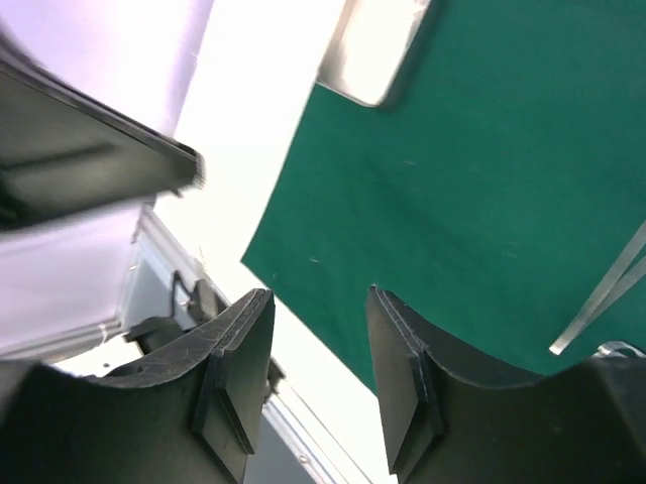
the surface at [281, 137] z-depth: 480 mm
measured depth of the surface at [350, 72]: 410 mm
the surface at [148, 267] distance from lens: 709 mm
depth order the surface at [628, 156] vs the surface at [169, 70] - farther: the surface at [169, 70]
